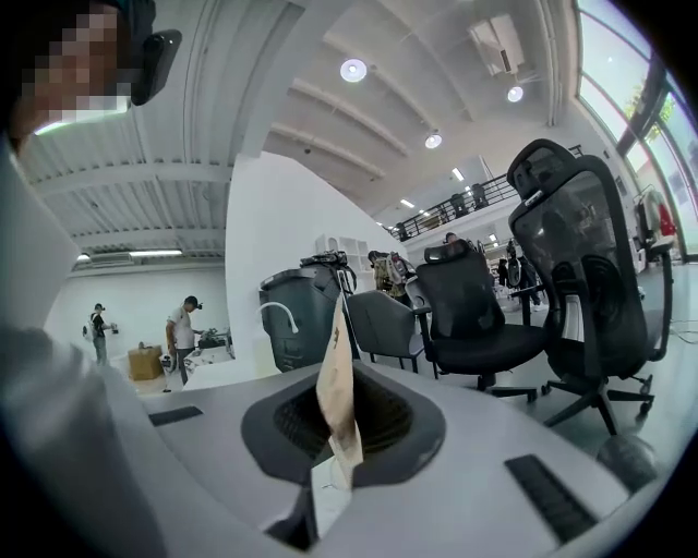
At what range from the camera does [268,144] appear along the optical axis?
3.793 metres

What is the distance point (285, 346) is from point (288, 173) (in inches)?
109.20

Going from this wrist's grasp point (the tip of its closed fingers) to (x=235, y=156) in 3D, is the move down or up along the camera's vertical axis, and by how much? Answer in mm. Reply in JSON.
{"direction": "up", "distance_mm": 1508}

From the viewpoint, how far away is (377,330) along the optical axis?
92.4cm

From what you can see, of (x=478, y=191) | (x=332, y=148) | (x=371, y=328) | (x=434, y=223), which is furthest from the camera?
(x=434, y=223)

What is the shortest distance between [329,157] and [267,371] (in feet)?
20.768

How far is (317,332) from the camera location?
37.43 inches

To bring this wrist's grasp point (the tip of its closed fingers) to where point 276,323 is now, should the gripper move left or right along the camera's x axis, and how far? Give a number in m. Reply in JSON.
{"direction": "left", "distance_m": 0.519}

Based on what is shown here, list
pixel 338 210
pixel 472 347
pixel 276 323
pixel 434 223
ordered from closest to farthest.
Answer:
pixel 472 347 < pixel 276 323 < pixel 338 210 < pixel 434 223

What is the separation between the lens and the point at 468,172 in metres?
4.174

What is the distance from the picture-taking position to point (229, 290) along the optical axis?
1084mm

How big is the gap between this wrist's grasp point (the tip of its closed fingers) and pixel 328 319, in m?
0.930

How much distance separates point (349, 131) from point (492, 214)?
4.974 meters

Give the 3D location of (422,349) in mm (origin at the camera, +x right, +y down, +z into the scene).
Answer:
(428, 411, 902)

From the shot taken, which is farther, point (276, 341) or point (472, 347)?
point (276, 341)

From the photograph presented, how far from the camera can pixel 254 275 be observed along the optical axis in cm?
123.6

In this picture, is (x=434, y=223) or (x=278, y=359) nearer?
(x=278, y=359)

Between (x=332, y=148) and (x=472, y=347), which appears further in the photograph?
(x=332, y=148)

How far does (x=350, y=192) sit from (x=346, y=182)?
571 millimetres

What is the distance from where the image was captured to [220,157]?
1350 millimetres

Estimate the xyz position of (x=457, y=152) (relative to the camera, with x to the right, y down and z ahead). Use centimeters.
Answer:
(342.8, -414.7, 396.4)

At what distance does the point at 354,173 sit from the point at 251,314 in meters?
6.538

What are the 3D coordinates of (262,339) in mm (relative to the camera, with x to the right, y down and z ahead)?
(-352, 234, 591)

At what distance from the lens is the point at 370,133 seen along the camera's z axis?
14.325ft

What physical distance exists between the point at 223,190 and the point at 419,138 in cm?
647.5

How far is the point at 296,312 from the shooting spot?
98.3 cm

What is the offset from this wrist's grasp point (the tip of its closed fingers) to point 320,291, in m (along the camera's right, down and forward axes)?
(-0.184, 0.015, 0.905)
